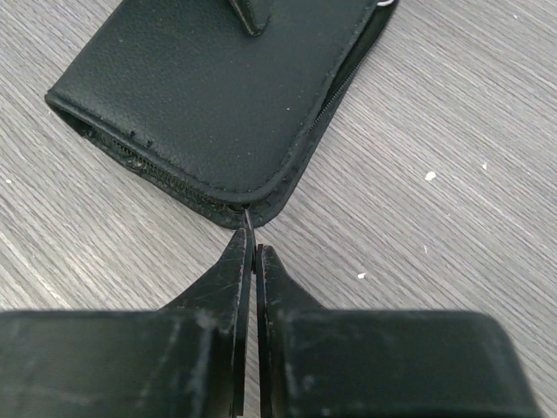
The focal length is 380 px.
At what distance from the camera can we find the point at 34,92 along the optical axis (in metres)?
0.186

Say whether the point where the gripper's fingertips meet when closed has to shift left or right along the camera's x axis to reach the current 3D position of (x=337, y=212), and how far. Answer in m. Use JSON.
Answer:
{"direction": "right", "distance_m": 0.036}

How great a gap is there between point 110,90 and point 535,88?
0.216 m

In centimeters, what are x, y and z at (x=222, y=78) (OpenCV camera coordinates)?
(-2.3, -5.3, 15.1)

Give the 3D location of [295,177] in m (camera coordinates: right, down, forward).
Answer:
(0.008, -0.015, 0.178)

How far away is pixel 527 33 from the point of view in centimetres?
22.0

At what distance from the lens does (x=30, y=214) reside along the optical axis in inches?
6.57

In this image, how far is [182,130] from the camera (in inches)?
5.57

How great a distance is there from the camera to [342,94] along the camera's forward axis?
0.641 feet

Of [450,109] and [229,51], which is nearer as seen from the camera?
[229,51]

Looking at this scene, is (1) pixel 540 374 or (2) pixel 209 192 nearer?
(2) pixel 209 192

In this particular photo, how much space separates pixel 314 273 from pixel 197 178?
68 mm

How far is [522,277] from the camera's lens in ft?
0.575

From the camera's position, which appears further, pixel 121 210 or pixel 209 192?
pixel 121 210

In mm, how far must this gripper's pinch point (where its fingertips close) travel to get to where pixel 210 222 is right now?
34

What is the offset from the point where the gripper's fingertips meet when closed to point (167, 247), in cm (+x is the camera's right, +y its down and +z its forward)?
(-4.1, 0.0, 1.8)

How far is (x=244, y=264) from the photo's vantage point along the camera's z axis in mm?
117

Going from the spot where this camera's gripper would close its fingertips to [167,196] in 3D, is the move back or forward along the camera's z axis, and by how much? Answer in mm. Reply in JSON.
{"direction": "forward", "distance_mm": 25}

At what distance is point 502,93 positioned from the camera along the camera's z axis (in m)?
0.206

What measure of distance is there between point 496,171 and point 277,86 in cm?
11.9

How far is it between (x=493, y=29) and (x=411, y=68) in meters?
0.059

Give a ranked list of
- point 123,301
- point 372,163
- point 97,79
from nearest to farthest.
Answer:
point 97,79 → point 123,301 → point 372,163

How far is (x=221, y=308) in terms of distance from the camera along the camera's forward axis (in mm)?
83

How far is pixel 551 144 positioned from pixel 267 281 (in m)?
0.181

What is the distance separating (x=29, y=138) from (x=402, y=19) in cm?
21.0

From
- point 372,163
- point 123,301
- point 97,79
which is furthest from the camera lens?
point 372,163

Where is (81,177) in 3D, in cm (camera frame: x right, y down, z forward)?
(-9.4, -1.5, 17.4)
